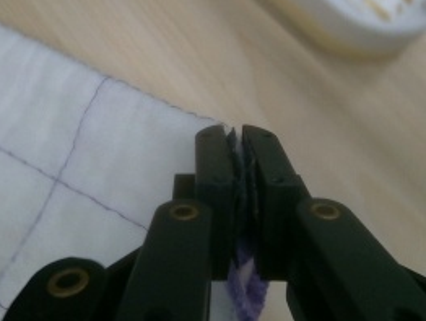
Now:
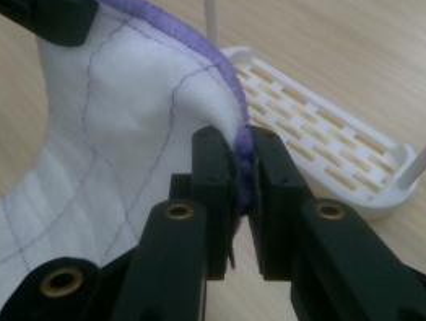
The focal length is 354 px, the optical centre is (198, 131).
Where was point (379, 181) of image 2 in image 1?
[393, 9]
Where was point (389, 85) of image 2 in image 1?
out of view
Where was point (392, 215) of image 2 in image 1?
[401, 55]
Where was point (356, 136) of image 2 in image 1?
out of view
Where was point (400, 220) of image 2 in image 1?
[408, 64]
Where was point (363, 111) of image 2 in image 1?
out of view
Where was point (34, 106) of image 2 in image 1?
out of view
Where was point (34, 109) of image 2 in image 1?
out of view
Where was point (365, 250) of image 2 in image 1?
on the gripper
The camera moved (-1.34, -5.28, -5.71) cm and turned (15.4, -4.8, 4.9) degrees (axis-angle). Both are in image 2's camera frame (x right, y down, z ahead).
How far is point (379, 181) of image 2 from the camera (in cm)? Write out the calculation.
Match in image 1: (393, 9)
Lens distortion: small
Corrected for the turn = (393, 9) rotated by (-15.4, 4.8, -4.9) degrees = (413, 88)
Parallax in y = 88 - 181 = -93 px
Pixels from centre = 88 - 131 = -43 px
Depth = (focal length · move down - pixels from centre · move ahead) / parallax = (354 · (-5.28) - (-43) · (-5.71)) / (-93) = (-1869.12 - 245.53) / (-93) = -2114.65 / (-93) = 22.7 cm
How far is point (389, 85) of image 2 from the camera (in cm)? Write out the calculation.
Match in image 1: out of view, so can't triangulate
Depth by eye ≈ 28.4 cm
